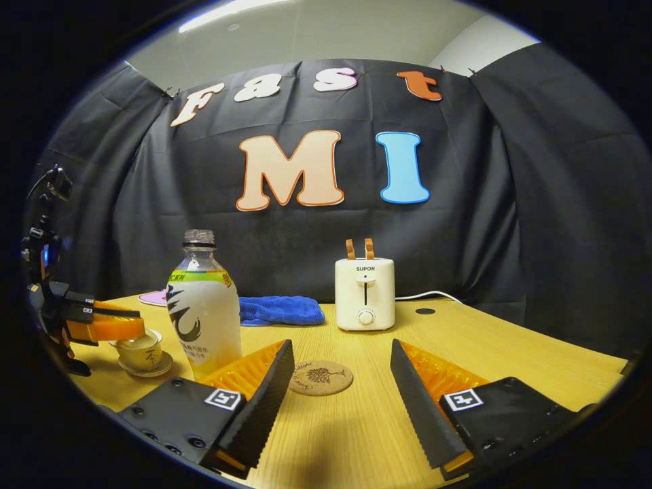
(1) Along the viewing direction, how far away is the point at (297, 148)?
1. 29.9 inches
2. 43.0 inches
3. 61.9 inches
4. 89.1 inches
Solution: 1.
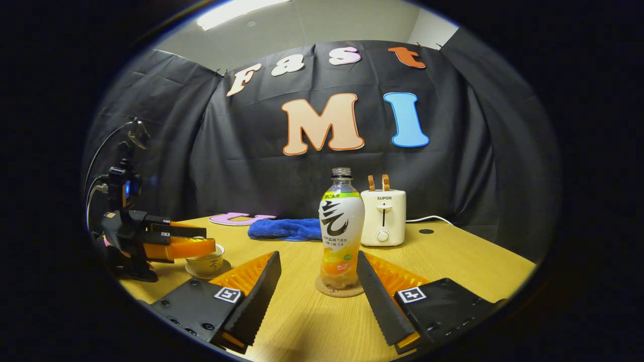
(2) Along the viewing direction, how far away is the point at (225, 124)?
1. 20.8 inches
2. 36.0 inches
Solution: 2.
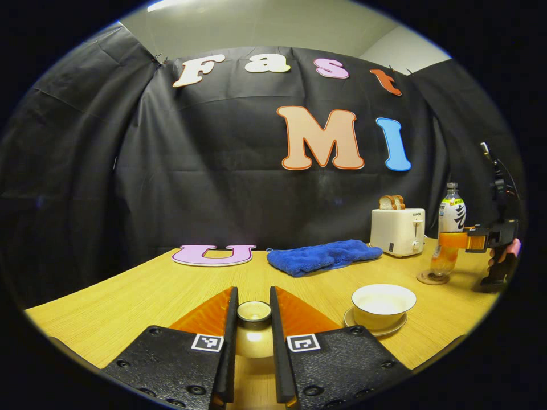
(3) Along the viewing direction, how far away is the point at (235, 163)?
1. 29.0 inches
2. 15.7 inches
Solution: 1.
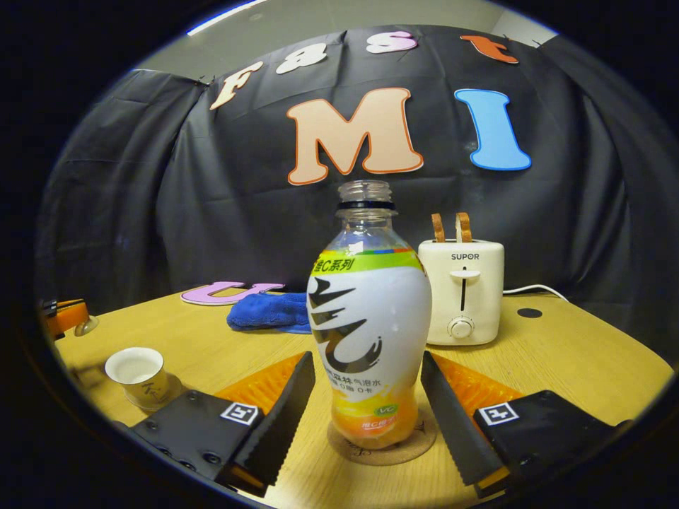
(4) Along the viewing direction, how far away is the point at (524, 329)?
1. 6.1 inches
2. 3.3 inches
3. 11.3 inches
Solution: 3.
